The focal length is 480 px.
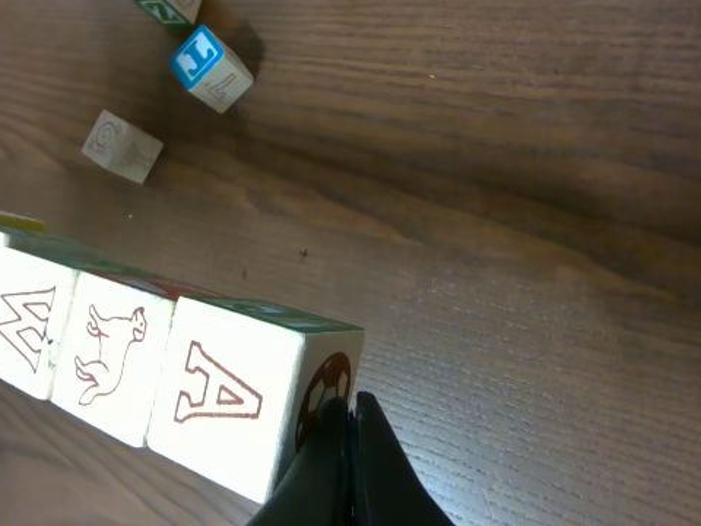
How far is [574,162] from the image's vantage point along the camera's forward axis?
8.00 inches

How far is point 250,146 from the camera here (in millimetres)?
273

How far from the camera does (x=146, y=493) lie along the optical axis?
26.2 cm

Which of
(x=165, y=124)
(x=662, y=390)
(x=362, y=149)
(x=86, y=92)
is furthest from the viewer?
(x=86, y=92)

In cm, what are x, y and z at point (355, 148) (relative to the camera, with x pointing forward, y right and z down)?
(24.6, 0.3, -6.0)

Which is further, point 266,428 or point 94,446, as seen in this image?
point 94,446

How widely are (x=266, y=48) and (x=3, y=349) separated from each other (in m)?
0.23

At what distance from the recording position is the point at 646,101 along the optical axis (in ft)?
0.64

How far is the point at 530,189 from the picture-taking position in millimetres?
208

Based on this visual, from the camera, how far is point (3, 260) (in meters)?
0.11

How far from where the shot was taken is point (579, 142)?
0.668 feet

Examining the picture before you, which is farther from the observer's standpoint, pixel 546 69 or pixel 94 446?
pixel 94 446

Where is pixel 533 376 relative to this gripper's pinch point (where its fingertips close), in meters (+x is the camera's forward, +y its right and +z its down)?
(0.101, 0.078, 0.012)

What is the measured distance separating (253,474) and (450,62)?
0.21 m

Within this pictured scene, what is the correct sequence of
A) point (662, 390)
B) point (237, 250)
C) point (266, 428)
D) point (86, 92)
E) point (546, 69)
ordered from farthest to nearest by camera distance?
point (86, 92) > point (237, 250) > point (546, 69) > point (662, 390) > point (266, 428)

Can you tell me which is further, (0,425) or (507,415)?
(0,425)

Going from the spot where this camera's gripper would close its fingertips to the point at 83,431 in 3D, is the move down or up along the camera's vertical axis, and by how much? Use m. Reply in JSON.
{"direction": "down", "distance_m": 0.070}

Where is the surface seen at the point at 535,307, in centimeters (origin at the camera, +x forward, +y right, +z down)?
(20.0, 7.7, 1.9)

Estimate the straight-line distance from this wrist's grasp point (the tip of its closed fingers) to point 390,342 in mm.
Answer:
129

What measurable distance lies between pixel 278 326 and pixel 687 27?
0.22 meters

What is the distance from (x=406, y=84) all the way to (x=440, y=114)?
2.6cm

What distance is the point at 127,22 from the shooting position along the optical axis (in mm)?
336

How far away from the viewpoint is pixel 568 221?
20.0cm

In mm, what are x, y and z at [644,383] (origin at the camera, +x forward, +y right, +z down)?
(181, 111, 46)

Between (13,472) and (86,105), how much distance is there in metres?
0.26

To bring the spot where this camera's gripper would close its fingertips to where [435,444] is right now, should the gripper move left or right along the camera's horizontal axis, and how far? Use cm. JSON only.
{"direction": "right", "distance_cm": 4.0}

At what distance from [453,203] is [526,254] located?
40 mm
